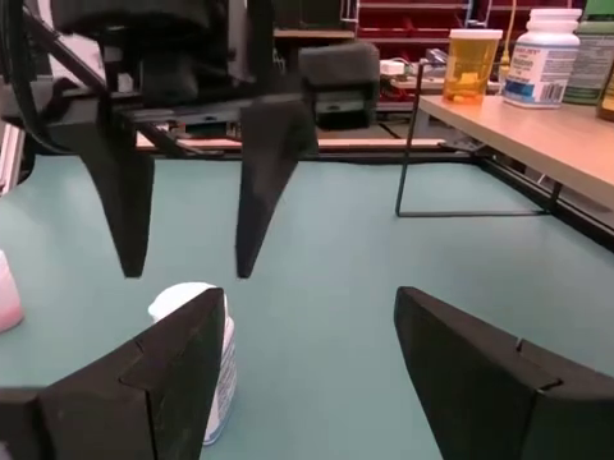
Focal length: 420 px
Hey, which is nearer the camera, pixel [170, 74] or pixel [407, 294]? pixel [407, 294]
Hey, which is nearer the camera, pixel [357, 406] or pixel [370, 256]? pixel [357, 406]
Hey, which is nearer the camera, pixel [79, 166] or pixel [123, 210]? pixel [123, 210]
